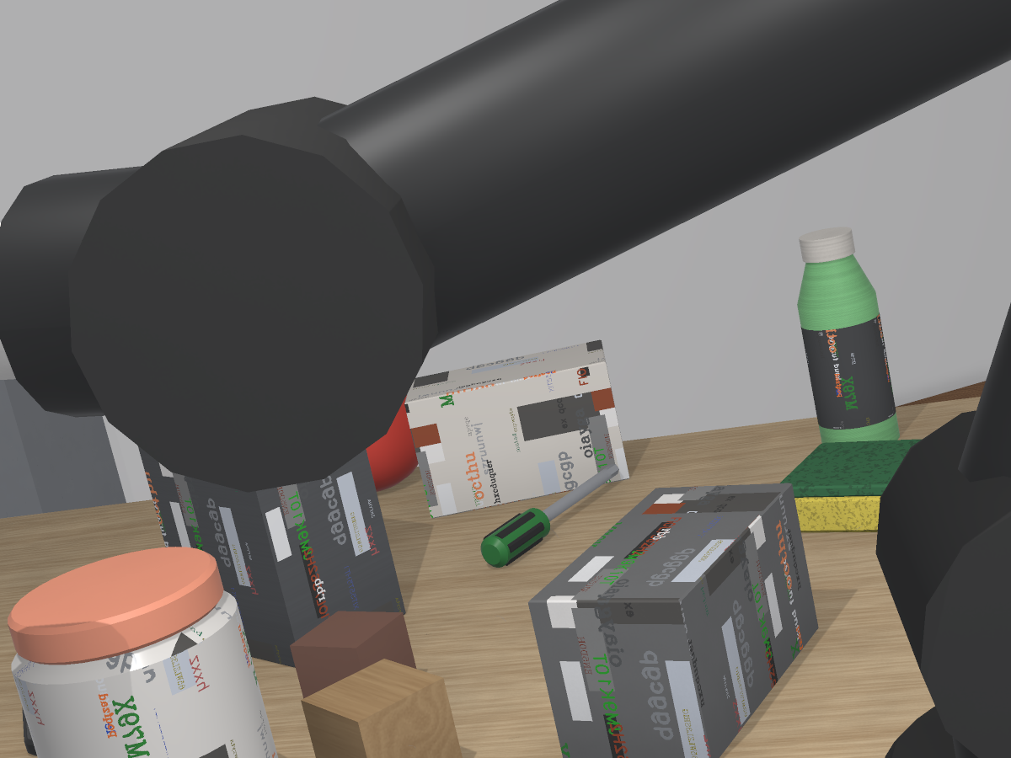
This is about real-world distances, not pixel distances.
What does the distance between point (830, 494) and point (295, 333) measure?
498 mm

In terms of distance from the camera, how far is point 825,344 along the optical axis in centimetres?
98.7

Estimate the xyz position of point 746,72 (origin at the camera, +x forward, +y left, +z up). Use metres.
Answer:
(0.446, -0.062, 0.078)

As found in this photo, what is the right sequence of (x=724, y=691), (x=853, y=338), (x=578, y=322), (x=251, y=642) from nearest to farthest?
(x=724, y=691) < (x=251, y=642) < (x=853, y=338) < (x=578, y=322)

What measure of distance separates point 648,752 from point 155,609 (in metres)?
0.199

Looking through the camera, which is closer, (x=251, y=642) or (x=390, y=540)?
(x=251, y=642)

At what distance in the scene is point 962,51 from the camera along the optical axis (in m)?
0.461

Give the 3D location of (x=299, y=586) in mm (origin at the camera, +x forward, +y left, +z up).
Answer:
(855, 101, -102)

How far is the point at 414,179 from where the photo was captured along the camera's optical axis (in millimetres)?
446

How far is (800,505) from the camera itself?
0.887 meters

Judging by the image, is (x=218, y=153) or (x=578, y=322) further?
(x=578, y=322)

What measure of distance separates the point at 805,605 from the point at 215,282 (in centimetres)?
40.7

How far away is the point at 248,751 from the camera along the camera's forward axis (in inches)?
26.11

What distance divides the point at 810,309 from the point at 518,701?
12.99 inches

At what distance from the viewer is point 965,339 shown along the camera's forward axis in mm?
3972

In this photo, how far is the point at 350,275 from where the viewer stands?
428 millimetres

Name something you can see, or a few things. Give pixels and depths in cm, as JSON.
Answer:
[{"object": "jar", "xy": [138, 662], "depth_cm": 63.2}]

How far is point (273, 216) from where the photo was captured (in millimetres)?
426
